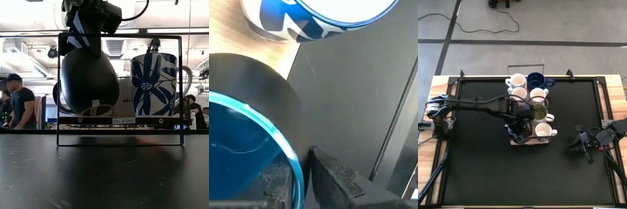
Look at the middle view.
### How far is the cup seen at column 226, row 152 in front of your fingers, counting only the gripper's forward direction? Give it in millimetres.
Approx. 53 mm

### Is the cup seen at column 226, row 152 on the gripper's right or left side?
Left

